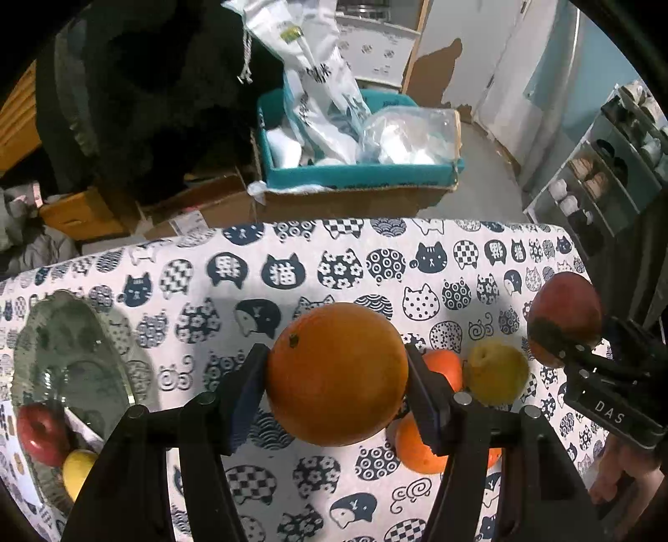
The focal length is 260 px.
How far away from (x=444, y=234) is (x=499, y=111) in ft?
5.42

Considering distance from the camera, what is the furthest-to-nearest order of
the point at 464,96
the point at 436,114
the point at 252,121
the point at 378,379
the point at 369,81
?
1. the point at 464,96
2. the point at 369,81
3. the point at 252,121
4. the point at 436,114
5. the point at 378,379

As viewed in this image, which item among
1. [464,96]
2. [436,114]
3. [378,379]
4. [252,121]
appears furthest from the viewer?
[464,96]

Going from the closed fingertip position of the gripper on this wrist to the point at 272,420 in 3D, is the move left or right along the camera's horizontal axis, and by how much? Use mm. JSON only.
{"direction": "left", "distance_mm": 43}

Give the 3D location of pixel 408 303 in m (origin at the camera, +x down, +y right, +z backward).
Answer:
(0.022, 0.074, -0.239)

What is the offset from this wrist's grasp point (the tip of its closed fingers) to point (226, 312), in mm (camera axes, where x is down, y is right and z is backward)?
(-11, -82, -56)

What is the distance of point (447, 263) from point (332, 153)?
0.25m

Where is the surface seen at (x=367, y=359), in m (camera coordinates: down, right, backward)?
(0.028, 0.013, -0.087)

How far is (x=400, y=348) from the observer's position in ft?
0.32

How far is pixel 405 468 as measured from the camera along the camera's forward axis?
17.0cm

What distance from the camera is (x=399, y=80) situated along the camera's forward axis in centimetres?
46.6

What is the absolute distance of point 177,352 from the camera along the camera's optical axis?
17.1 cm

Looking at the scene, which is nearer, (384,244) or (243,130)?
(384,244)

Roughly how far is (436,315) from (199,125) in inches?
19.47

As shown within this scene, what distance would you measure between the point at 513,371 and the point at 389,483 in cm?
14.1

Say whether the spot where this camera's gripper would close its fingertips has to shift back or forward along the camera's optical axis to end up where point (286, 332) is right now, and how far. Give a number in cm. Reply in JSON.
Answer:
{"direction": "back", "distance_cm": 2.8}

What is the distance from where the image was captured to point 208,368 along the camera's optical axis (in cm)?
16.6

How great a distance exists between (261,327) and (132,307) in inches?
5.24

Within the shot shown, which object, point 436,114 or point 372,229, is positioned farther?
point 436,114

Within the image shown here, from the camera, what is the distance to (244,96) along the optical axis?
33.8 centimetres

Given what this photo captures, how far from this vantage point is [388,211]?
45.6 cm

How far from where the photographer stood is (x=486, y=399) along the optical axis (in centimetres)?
17.6

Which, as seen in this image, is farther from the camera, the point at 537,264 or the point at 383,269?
the point at 537,264

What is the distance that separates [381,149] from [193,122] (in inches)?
13.72

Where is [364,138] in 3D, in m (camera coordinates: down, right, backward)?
(-0.238, 0.053, -0.376)

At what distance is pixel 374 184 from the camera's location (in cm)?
37.7

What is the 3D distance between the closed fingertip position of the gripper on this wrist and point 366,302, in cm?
10.6
